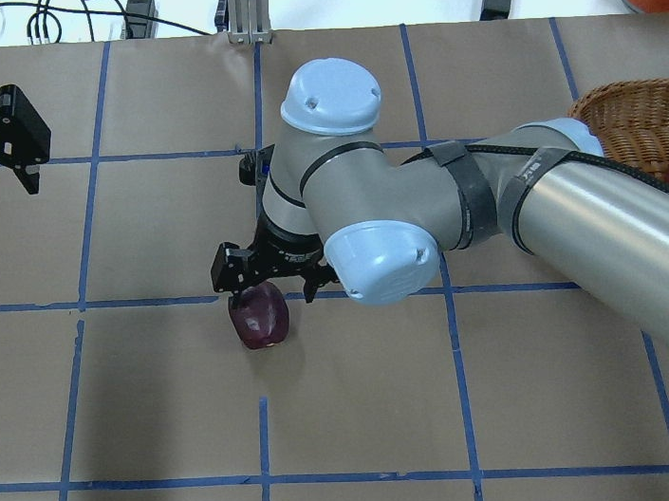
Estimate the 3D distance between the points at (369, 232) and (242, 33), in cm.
69.1
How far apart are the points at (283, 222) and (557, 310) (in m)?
0.44
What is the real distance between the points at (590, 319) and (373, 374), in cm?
29.0
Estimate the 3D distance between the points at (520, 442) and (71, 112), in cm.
79.8
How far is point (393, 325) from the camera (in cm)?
86.1
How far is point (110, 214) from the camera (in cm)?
95.1
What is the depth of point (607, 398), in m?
0.80
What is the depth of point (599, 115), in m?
0.93
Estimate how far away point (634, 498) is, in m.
0.75
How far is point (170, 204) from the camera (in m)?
0.95
